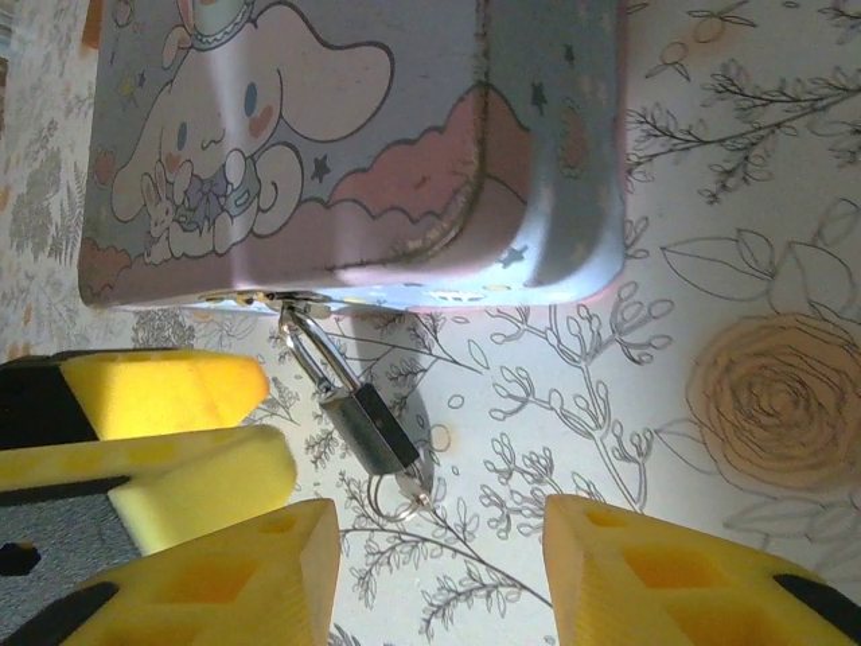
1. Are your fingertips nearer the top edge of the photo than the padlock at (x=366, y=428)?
no
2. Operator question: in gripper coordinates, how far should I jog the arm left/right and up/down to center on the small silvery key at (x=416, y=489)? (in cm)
0.7 cm to the left, then 5.4 cm down
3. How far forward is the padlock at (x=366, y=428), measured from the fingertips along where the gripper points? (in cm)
6.1 cm
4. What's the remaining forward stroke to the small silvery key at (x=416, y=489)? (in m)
0.067 m
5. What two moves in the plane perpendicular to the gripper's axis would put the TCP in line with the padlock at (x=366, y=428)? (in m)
0.021 m to the left, then 0.024 m down
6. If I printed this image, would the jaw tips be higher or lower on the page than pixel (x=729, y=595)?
higher
